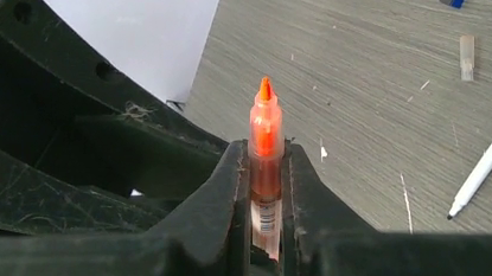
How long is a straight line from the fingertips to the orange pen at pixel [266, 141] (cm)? 2 cm.
